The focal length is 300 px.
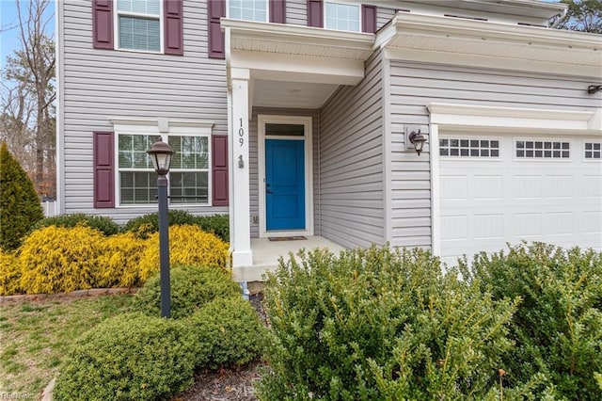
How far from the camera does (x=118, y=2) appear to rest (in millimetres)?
5449

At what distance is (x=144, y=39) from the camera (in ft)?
18.4

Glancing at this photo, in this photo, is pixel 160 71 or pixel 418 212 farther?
pixel 160 71

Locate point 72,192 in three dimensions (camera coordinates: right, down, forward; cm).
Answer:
(-413, -14, 539)

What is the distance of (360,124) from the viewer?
4340 millimetres

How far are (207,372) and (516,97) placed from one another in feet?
16.1

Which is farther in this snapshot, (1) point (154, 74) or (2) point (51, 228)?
(1) point (154, 74)

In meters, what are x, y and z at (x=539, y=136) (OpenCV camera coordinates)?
(3.50, -0.93, 4.37)

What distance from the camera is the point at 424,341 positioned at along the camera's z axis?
1170 millimetres

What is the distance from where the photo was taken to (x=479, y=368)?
3.99ft

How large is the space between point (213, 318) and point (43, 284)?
307cm

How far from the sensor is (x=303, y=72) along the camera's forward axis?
156 inches

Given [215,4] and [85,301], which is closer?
[85,301]

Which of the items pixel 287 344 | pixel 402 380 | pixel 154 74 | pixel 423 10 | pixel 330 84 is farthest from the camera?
pixel 423 10

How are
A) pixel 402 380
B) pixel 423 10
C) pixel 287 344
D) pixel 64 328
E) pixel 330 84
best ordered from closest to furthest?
pixel 402 380
pixel 287 344
pixel 64 328
pixel 330 84
pixel 423 10

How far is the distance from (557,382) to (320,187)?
5.00 m

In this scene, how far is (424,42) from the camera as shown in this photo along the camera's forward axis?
11.8 feet

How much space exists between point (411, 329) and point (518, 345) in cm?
91

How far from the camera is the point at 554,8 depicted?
6805mm

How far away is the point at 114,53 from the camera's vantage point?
5484 millimetres

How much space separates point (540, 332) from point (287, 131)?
206 inches

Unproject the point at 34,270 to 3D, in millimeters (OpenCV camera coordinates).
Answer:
(-3475, 913, 3881)

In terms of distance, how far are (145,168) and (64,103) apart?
1729mm
